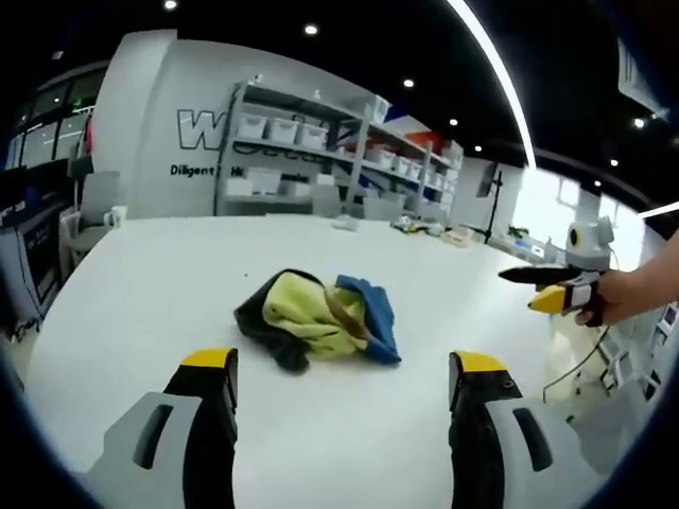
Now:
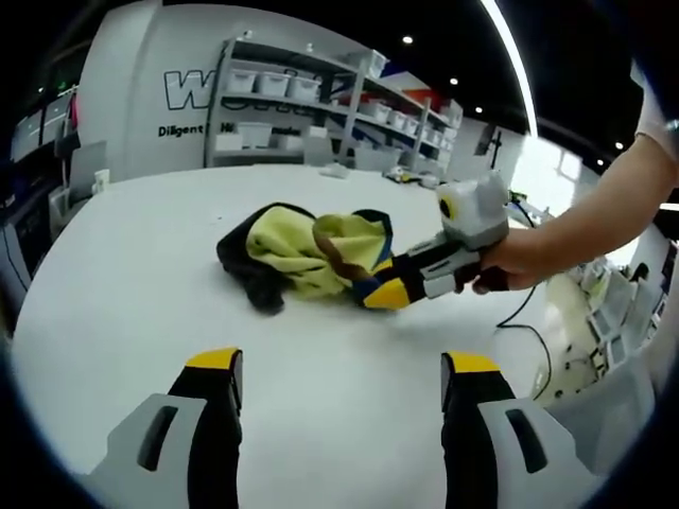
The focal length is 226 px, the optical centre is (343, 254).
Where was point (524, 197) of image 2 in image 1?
[526, 232]
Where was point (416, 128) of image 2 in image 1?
[419, 173]
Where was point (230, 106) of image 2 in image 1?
[241, 150]
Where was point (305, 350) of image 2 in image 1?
[332, 402]
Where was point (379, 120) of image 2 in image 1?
[384, 166]
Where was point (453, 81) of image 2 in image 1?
[453, 121]
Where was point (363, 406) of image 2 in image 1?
[384, 446]
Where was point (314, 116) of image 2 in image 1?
[322, 163]
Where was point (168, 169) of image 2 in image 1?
[178, 208]
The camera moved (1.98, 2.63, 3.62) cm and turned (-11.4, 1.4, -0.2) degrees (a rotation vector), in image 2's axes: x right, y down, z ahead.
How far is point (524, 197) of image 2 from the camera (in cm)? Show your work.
Same point in image 1: (526, 232)
Lens distortion: too large to triangulate
Estimated depth ≈ 294.5 cm
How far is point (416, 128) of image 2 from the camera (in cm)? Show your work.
Same point in image 1: (419, 173)
Lens distortion: too large to triangulate
Estimated depth ≈ 312.9 cm
